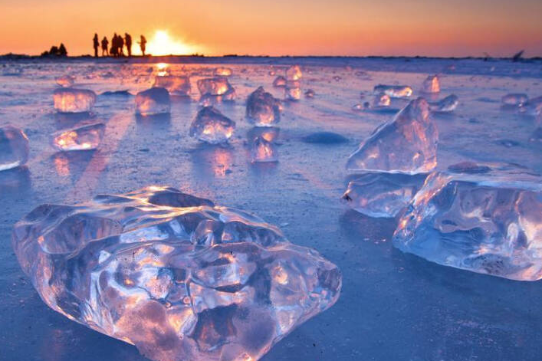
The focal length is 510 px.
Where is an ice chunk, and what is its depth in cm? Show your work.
Pixel: (173, 276)
Endpoints: (12, 241), (332, 303)
Apparent size = sqrt((332 - 12)^2 + (303 - 241)^2) = 326 px
Real size ≈ 30.0 cm
Depth = focal length * real size / apparent size = 510 * 30.0 / 326 = 46.9 cm
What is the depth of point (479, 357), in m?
0.459
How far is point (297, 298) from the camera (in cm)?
46.9
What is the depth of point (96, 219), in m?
0.518
